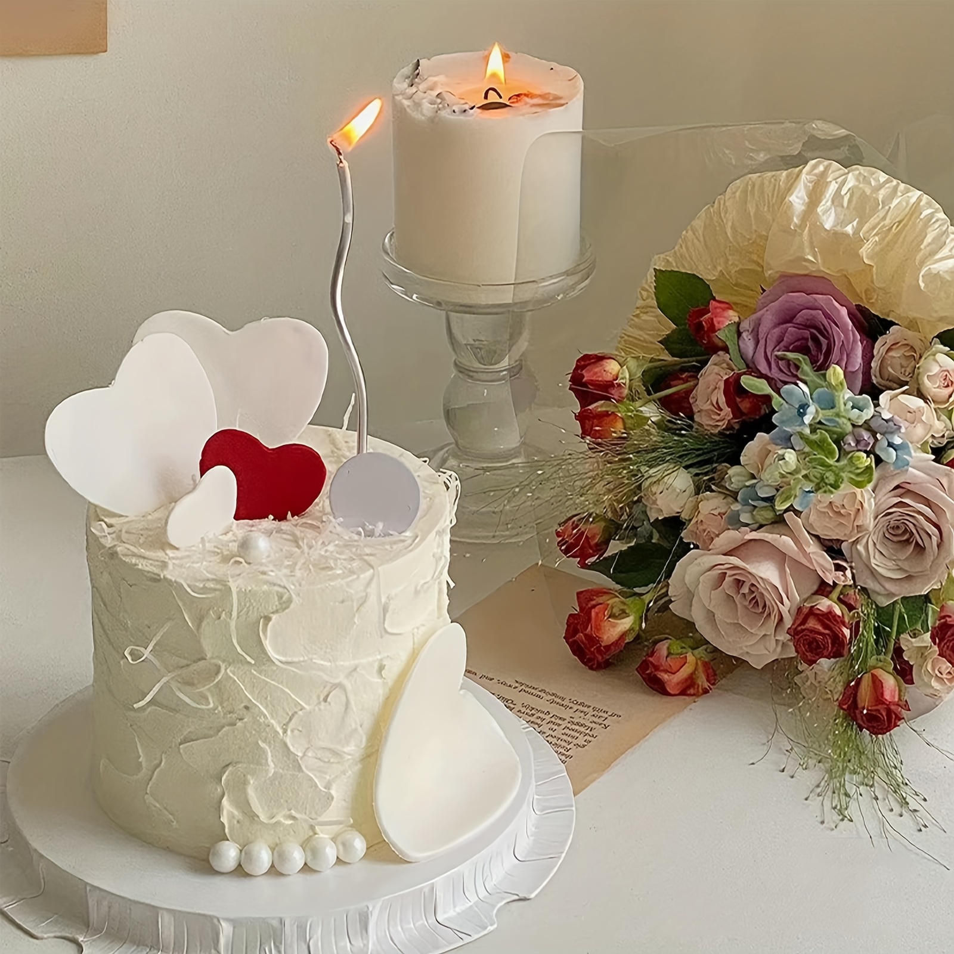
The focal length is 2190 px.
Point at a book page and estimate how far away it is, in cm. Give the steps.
Pixel: (559, 678)
Opposite edges: (486, 598), (634, 745)
Apparent size = √((634 − 486)² + (745 − 598)²) = 209 px
Physical size ≈ 9.6 cm
Distance from the camera = focal length × physical size ÷ apparent size = 2190 × 9.6 ÷ 209 = 100.6 cm
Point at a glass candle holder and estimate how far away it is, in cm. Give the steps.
Pixel: (486, 376)
Opposite edges: (480, 539), (491, 284)
Apparent size = √((491 − 480)² + (539 − 284)²) = 255 px
Physical size ≈ 13.3 cm
Distance from the camera = focal length × physical size ÷ apparent size = 2190 × 13.3 ÷ 255 = 114.2 cm
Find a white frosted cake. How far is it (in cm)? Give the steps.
Pixel: (256, 664)
Opposite edges: (114, 820), (431, 473)
Apparent size = √((431 − 114)² + (820 − 473)²) = 470 px
Physical size ≈ 17.8 cm
Distance from the camera = focal length × physical size ÷ apparent size = 2190 × 17.8 ÷ 470 = 82.9 cm
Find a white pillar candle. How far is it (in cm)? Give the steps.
Pixel: (486, 169)
Opposite edges: (485, 52), (486, 284)
Apparent size = √((486 − 485)² + (284 − 52)²) = 232 px
Physical size ≈ 11.5 cm
Distance from the camera = focal length × physical size ÷ apparent size = 2190 × 11.5 ÷ 232 = 108.6 cm
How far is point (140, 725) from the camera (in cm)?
83.9
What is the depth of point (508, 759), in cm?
90.0
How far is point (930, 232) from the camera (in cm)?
99.0
